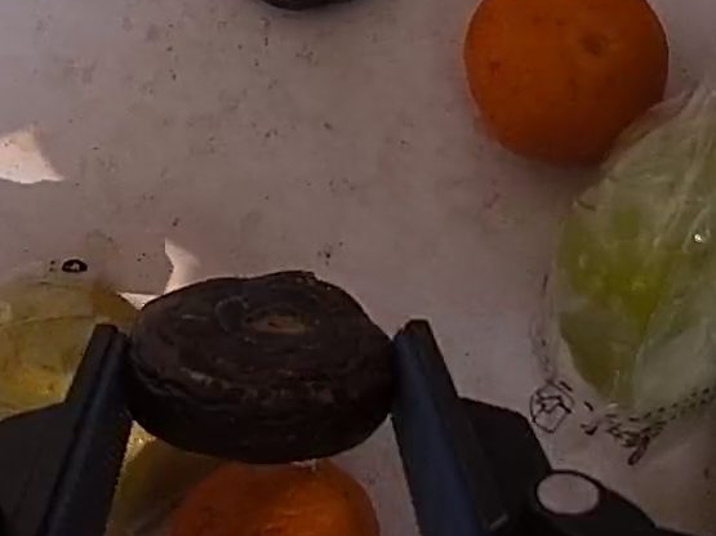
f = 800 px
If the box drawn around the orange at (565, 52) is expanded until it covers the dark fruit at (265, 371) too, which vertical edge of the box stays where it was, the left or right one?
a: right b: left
a: right
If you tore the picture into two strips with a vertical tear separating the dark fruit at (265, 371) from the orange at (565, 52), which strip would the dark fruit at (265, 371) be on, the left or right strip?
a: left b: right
a: left
